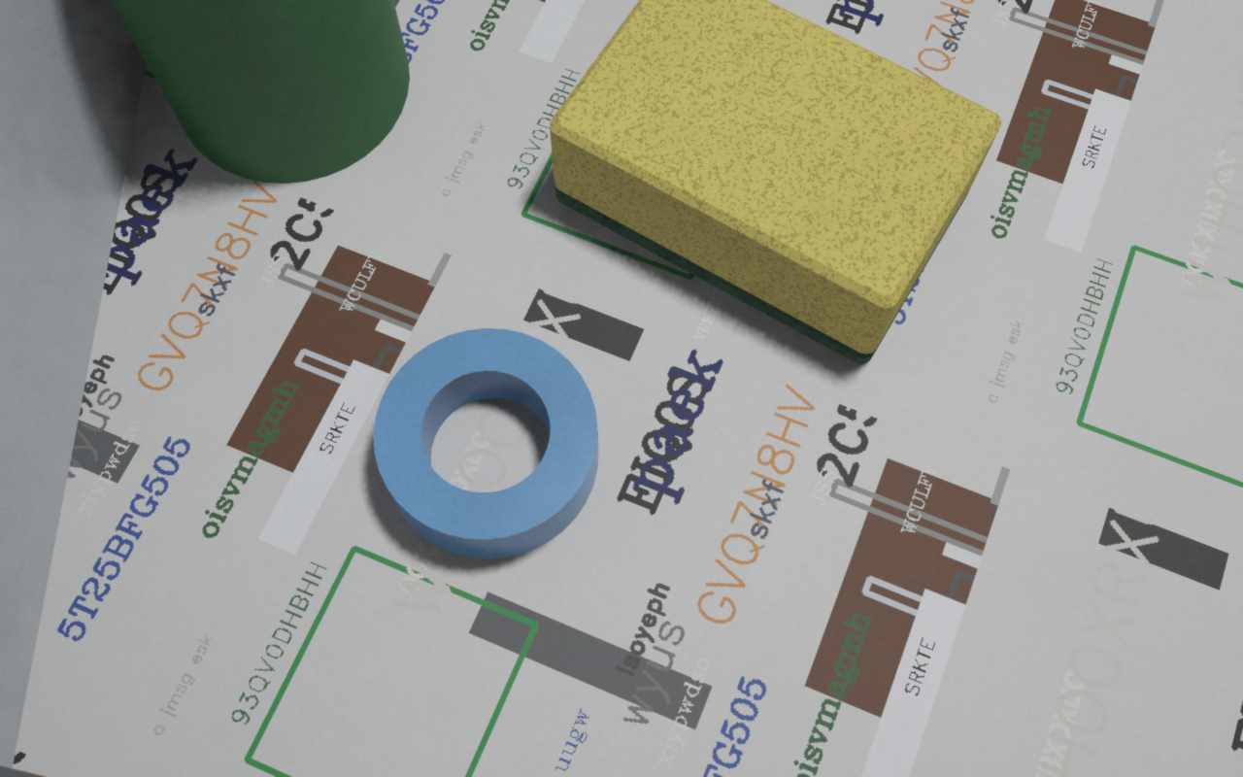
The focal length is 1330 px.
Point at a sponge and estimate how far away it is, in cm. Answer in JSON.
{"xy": [770, 161], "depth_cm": 33.5}
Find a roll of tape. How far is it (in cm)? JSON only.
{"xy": [465, 382], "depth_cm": 33.9}
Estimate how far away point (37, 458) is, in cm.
32.7
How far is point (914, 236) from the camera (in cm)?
32.8
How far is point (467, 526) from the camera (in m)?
0.320
